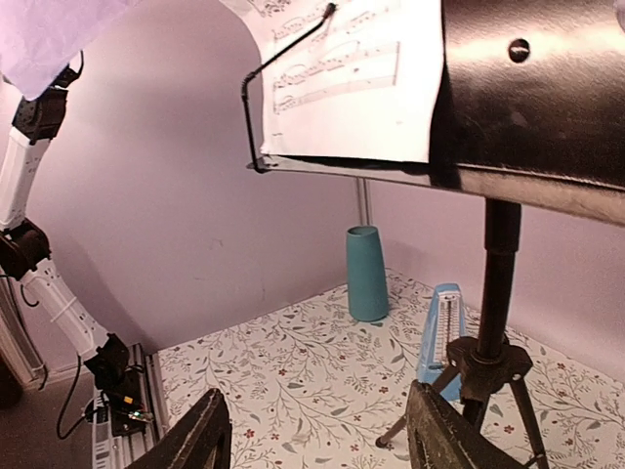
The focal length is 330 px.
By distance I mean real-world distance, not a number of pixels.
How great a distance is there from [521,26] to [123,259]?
832 millimetres

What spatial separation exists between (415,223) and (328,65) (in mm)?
709

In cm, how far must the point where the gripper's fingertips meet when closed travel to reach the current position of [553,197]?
10.9

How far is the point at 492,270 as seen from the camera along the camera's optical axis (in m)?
0.178

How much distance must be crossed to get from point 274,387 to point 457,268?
0.501 meters

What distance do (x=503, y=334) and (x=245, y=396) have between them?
20.58 inches

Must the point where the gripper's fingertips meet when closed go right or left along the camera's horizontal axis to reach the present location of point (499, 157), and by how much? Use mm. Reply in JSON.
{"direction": "right", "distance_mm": 73}

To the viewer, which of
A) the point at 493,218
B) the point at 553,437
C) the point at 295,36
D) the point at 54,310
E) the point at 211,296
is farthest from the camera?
the point at 211,296

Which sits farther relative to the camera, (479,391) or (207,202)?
(207,202)

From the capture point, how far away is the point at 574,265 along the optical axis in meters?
0.479

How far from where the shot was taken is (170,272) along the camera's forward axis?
30.60 inches

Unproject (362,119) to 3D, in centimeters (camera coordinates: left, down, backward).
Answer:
(-2.7, -6.2, -17.4)

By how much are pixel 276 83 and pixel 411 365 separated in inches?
21.84

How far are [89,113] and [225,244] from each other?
0.470 metres

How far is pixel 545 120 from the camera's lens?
97 millimetres

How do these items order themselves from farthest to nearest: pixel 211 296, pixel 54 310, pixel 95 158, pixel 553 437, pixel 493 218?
pixel 211 296
pixel 95 158
pixel 54 310
pixel 553 437
pixel 493 218

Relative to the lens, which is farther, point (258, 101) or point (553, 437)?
point (258, 101)

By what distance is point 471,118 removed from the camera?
0.410ft

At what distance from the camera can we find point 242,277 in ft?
2.879

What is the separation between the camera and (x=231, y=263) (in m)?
0.854

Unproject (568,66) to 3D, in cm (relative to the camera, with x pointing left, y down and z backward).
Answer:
(-9.1, -5.9, -8.5)

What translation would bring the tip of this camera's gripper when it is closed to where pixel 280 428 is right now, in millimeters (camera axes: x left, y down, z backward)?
(57, 278, -402)

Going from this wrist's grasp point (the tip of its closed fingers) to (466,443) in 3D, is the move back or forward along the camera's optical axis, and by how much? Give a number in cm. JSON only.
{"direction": "back", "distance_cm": 3.5}

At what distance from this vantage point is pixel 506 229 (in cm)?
16.6

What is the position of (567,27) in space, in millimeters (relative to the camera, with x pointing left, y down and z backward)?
(-93, -75, -81)

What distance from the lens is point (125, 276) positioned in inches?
28.44

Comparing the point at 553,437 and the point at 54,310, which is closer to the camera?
the point at 553,437
